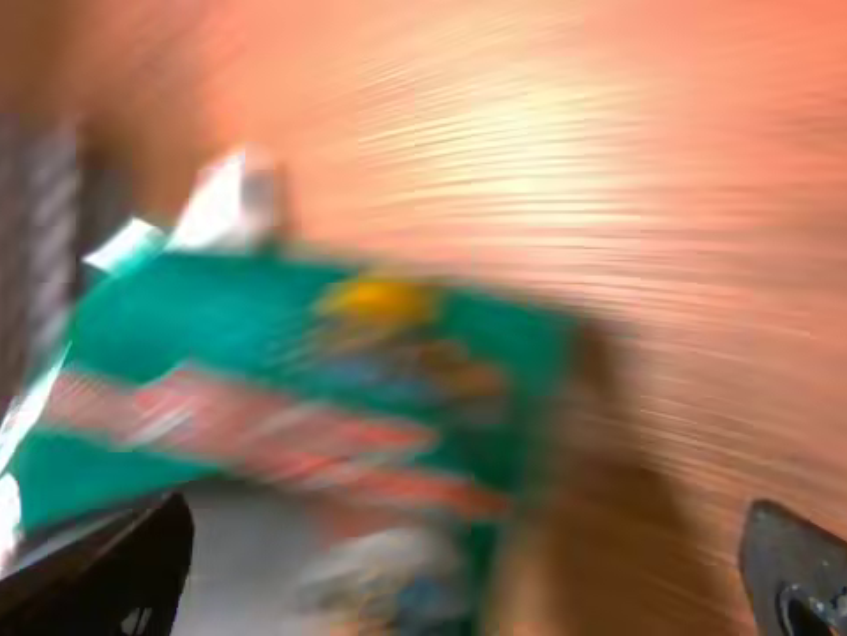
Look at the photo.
Measured along the approach axis, the fingertips are short of the green packet at x=300, y=373 by 5.3 centimeters.
To grasp the green packet at x=300, y=373, the jaws have to slide left.
